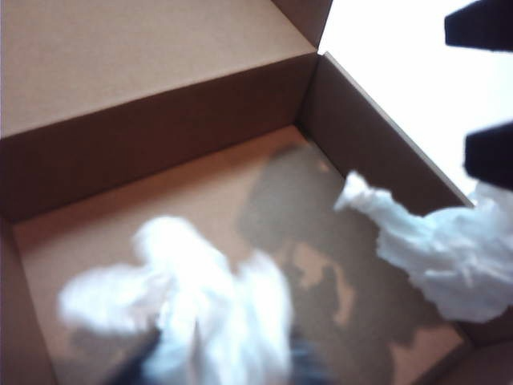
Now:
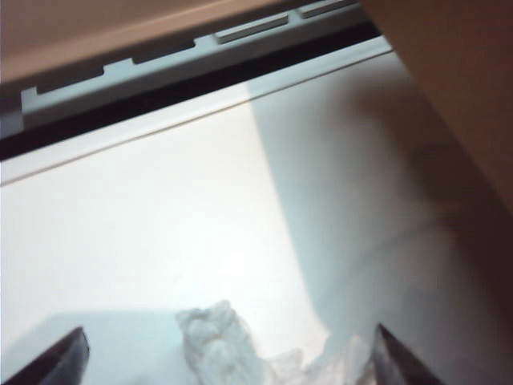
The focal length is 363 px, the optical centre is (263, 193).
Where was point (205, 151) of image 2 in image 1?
out of view
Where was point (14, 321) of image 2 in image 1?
out of view
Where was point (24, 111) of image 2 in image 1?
out of view
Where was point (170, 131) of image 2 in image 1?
out of view
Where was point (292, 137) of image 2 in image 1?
out of view
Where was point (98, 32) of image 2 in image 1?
out of view
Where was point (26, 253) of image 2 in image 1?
out of view
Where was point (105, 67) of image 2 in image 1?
out of view
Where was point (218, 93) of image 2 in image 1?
out of view
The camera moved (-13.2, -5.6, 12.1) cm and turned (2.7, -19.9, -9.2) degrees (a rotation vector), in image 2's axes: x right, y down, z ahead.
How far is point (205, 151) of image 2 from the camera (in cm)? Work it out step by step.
In image 1: out of view, so can't triangulate
Estimated depth ≈ 17.7 cm
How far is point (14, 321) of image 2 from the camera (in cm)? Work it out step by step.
In image 1: out of view, so can't triangulate
Estimated depth ≈ 13.6 cm
